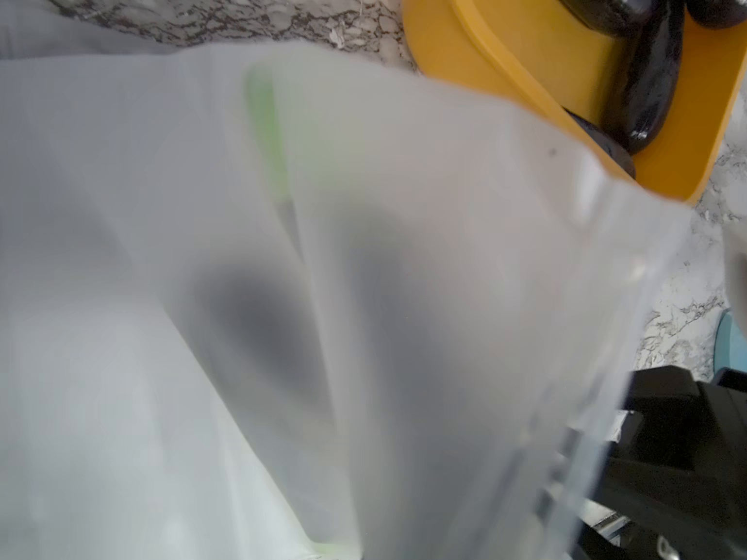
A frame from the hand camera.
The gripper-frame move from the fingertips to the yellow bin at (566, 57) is 131 mm to the right, 130 mm up and 249 mm forward.
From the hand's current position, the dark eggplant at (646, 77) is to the right.
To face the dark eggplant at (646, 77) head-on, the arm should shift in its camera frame up.
